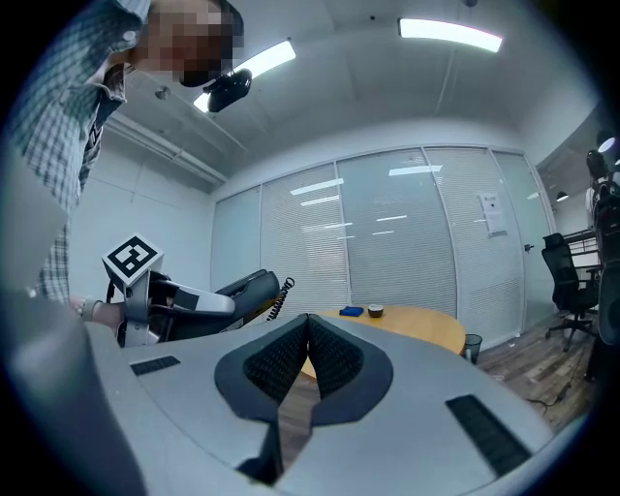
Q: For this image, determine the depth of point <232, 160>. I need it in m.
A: About 2.33 m.
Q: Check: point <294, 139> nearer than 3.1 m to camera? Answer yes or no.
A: yes
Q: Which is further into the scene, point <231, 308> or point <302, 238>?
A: Point <302, 238> is further.
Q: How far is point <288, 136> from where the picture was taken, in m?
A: The depth is 1.95 m.
